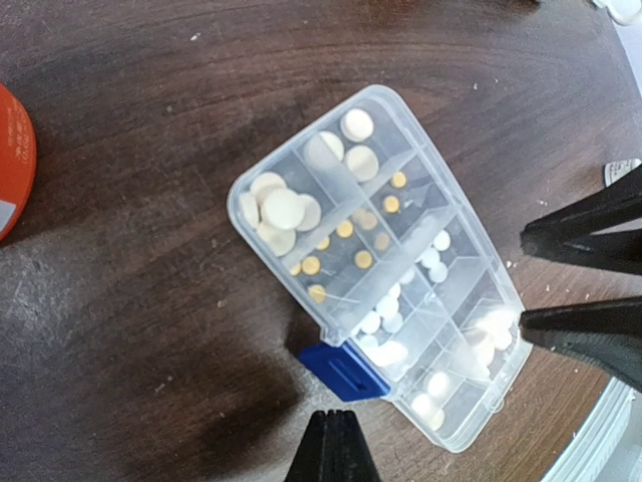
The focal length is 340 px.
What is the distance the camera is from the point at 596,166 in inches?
8.16

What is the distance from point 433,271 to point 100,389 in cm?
12.3

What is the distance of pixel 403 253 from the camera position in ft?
0.368

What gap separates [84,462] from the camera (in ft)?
0.251

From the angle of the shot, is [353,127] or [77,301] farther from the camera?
[353,127]

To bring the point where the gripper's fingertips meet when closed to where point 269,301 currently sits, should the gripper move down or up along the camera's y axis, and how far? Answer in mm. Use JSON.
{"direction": "up", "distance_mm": 37}

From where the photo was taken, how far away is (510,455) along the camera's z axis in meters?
0.160

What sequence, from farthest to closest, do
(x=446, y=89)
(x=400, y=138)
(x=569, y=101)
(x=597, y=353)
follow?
(x=569, y=101), (x=446, y=89), (x=400, y=138), (x=597, y=353)

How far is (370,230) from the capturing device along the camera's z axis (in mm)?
115

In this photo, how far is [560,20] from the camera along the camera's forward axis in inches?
8.09

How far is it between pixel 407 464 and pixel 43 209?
16.9 cm

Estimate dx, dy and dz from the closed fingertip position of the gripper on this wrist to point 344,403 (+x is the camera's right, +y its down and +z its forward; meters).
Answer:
(0.004, 0.002, 0.021)

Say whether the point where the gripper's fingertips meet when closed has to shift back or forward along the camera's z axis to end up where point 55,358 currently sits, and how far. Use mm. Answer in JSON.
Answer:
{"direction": "back", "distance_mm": 17}

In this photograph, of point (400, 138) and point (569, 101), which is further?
point (569, 101)

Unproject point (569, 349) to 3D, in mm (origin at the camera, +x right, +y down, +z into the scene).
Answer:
(75, 31, 84)

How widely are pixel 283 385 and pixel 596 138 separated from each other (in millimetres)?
296

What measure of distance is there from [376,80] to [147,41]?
0.087 metres

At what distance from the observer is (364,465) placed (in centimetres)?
6.4

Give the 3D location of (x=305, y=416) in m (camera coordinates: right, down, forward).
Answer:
(-0.009, 0.058, 0.109)

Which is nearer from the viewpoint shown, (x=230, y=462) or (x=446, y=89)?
(x=230, y=462)

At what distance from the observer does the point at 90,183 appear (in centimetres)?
8.2

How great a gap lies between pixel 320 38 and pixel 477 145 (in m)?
0.086

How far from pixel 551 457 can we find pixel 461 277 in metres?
0.194

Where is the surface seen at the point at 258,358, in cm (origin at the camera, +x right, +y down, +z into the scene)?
(-2.3, 3.4, 10.3)

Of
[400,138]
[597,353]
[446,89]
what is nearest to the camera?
[597,353]

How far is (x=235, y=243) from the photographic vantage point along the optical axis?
0.100m

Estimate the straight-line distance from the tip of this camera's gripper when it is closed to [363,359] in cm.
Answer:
2.3
